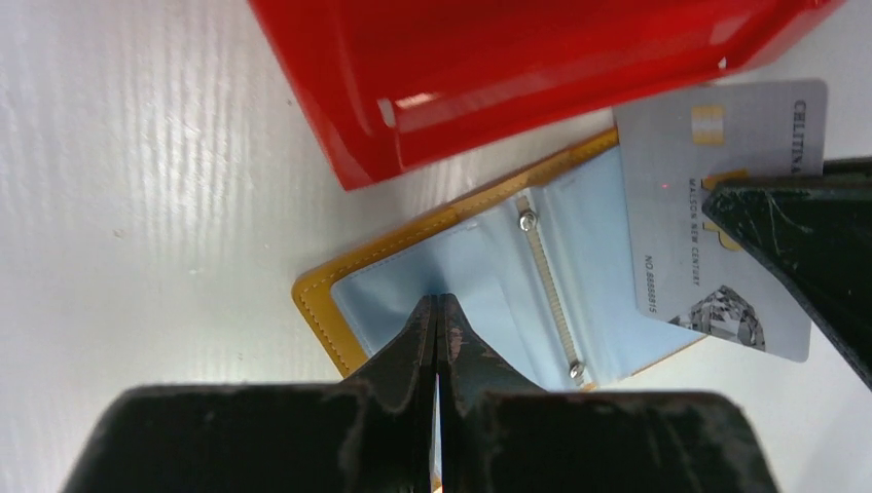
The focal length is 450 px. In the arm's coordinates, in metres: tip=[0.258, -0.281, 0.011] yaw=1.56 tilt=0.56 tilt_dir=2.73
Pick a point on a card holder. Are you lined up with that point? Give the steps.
Card holder: at (537, 276)
Where the gripper would land: (434, 296)
Error right in the picture: about 0.037 m
Error up in the picture: about 0.004 m
Picture right, in the arm's axes = (cos(yaw), sin(yaw)) = (cos(1.56), sin(1.56)) = (0.011, 1.000)
Picture up, in the arm's axes = (-sin(yaw), cos(yaw)) = (-1.000, 0.011)
Move = error right * picture right + error up * picture up = 0.037 * (0.011, 1.000) + 0.004 * (-1.000, 0.011) = (-0.004, 0.037) m
Target = tip + move = (0.258, -0.281) + (-0.004, 0.037) = (0.254, -0.244) m
Length of the move = sqrt((-0.004)^2 + 0.037^2) = 0.037 m
Lined up (within 0.02 m)? 0.037 >= 0.02, so no
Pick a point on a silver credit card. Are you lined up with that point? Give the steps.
Silver credit card: at (706, 134)
Where the gripper would land: (434, 296)
Error right in the picture: about 0.073 m
Error up in the picture: about 0.056 m
Picture right, in the arm's axes = (cos(yaw), sin(yaw)) = (cos(1.56), sin(1.56)) = (0.011, 1.000)
Picture up, in the arm's axes = (-sin(yaw), cos(yaw)) = (-1.000, 0.011)
Move = error right * picture right + error up * picture up = 0.073 * (0.011, 1.000) + 0.056 * (-1.000, 0.011) = (-0.055, 0.074) m
Target = tip + move = (0.258, -0.281) + (-0.055, 0.074) = (0.203, -0.207) m
Length of the move = sqrt((-0.055)^2 + 0.074^2) = 0.092 m
Lined up (within 0.02 m)? 0.092 >= 0.02, so no
